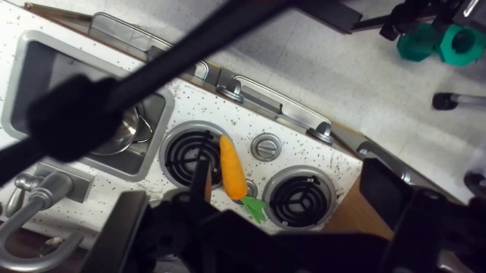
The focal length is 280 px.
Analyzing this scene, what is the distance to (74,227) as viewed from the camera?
1.757 ft

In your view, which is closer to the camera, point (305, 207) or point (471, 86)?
point (305, 207)

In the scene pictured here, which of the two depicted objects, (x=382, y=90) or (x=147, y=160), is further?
(x=382, y=90)

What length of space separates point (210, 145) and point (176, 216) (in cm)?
37.6

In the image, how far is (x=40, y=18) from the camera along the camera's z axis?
416 mm

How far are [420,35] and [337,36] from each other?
251 mm

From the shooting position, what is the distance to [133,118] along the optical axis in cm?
46.6

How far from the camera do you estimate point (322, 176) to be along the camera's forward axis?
1.592 feet

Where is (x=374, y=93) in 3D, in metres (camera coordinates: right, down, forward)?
(0.484, -0.162, 1.024)

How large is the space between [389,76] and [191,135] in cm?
84.6

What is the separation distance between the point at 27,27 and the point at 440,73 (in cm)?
119.2

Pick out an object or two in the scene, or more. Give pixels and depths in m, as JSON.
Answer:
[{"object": "sink", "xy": [16, 83], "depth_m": 0.449}, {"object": "pot", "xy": [127, 135], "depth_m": 0.475}]

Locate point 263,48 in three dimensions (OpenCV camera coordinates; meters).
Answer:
(0.071, -0.310, 0.973)

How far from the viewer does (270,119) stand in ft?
1.54

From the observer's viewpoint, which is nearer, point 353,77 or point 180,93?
point 180,93

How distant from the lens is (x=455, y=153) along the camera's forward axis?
43.35 inches

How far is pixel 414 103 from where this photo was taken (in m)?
1.04

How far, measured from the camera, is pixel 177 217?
4.04 inches
